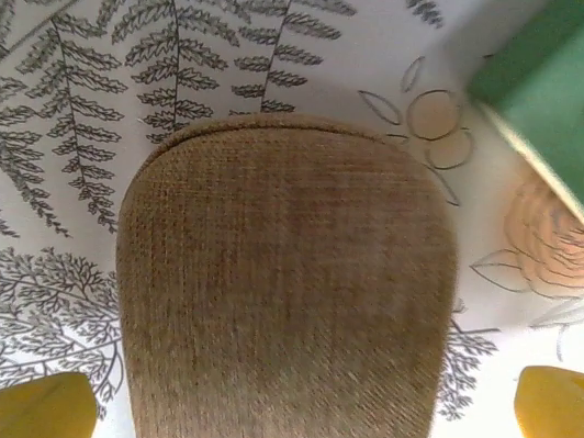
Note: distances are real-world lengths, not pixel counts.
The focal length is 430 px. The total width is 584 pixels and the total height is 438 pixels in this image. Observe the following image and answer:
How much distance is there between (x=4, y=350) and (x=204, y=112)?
91mm

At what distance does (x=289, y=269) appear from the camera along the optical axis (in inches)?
2.60

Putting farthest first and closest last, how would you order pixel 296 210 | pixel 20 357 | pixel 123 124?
1. pixel 20 357
2. pixel 123 124
3. pixel 296 210

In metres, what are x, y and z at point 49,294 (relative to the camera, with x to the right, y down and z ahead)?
(-0.062, 0.019, 0.110)

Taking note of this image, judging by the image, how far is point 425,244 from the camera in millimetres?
65

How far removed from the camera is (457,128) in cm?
8.6

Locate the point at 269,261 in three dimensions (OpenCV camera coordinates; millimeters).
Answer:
(-3, 7, 66)

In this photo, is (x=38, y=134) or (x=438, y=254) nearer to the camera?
(x=438, y=254)

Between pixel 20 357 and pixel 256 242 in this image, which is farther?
pixel 20 357

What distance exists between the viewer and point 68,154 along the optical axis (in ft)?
0.30

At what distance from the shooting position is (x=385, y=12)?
78mm

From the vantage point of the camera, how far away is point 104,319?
0.11 m

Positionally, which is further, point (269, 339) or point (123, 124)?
point (123, 124)

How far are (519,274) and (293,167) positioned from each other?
6.7 centimetres

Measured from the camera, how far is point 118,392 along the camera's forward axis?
0.12 metres

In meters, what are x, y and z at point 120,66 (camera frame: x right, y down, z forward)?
(-0.034, -0.030, 0.085)

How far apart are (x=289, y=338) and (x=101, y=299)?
0.205ft

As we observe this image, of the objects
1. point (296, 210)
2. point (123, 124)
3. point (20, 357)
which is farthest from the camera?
point (20, 357)

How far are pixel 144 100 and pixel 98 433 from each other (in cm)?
10.5

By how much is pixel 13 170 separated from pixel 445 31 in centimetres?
9.5

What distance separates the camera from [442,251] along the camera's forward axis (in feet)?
0.22

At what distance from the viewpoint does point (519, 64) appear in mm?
70
